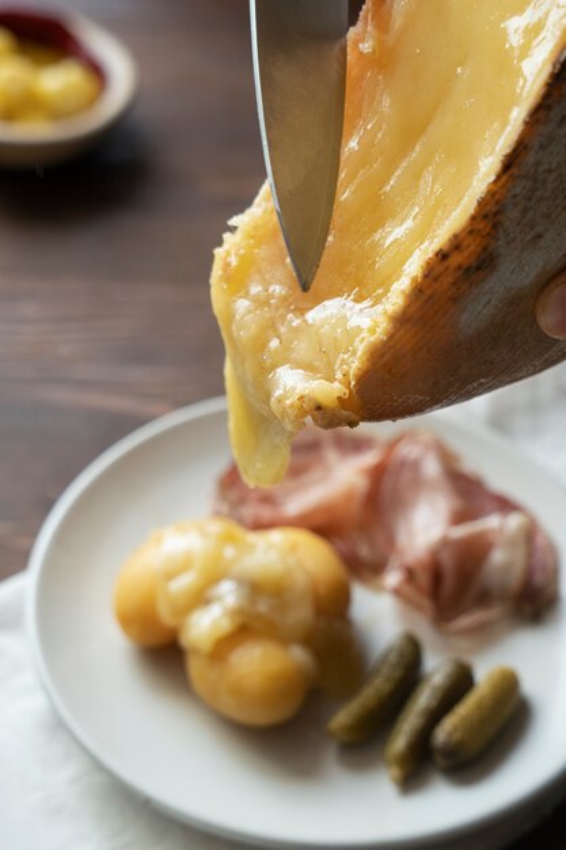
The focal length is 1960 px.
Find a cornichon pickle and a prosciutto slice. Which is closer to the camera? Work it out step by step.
Cornichon pickle: pixel (425, 716), depth ≈ 68.6 cm
Prosciutto slice: pixel (407, 524), depth ≈ 78.0 cm
Comparison: 68.6 < 78.0
Closer to the camera: cornichon pickle
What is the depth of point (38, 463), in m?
0.815
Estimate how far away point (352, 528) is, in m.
0.777
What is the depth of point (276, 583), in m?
0.704
